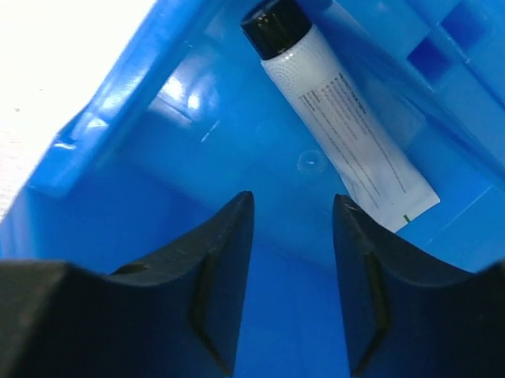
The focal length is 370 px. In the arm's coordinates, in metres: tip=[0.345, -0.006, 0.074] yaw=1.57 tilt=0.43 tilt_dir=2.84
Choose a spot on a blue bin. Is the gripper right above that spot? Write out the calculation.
Blue bin: at (466, 34)
Where the gripper would land: (276, 135)
Offset right in the image ≈ 0.035 m
Offset up in the image ≈ 0.071 m
Image right, in the arm's axes = (cos(yaw), sin(yaw)) = (cos(1.57), sin(1.57)) = (0.001, 1.000)
Image up, in the arm's axes = (-sin(yaw), cos(yaw)) = (-1.000, 0.001)
Move = offset right × image right + offset up × image up = 0.035 × (0.001, 1.000) + 0.071 × (-1.000, 0.001) = (-0.071, 0.035) m
Target = tip + move = (0.345, -0.006) + (-0.071, 0.035) = (0.274, 0.029) m
Length of the move = √((-0.071)² + 0.035²) = 0.079 m
Lined up (within 0.02 m)? 0.079 ≥ 0.02, so no
